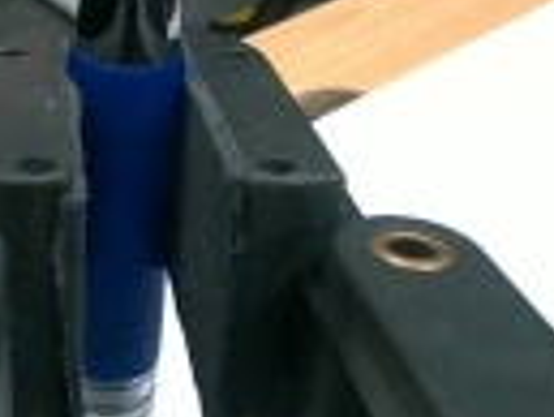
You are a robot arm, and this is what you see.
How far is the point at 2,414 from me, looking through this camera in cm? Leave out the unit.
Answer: 6.4
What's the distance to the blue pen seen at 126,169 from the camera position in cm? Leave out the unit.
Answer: 9.9
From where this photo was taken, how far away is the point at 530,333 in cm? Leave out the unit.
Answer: 7.3
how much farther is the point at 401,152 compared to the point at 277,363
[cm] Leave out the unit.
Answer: 34.4
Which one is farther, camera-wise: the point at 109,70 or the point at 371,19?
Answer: point at 371,19
